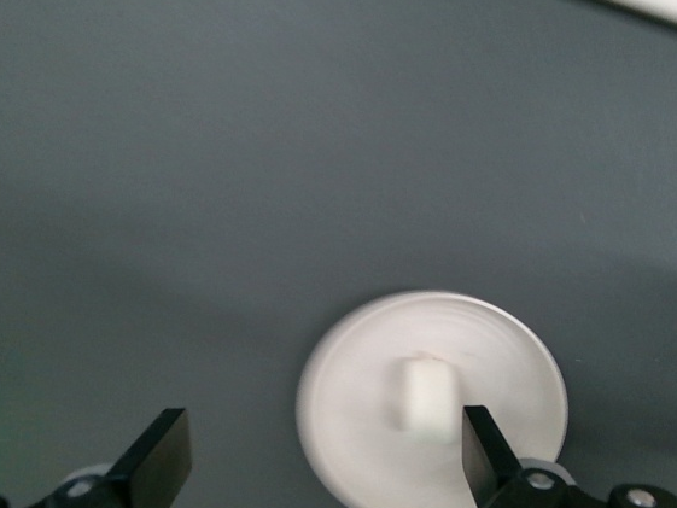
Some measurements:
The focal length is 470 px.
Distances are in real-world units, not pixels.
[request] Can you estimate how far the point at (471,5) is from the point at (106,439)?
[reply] 45.8 cm
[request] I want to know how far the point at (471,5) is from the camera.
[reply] 32.6 cm
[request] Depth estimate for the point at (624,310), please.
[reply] 34.7 cm
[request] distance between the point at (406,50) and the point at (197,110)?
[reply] 16.2 cm
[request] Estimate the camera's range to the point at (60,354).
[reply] 40.5 cm
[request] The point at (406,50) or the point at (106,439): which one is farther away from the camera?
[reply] the point at (106,439)
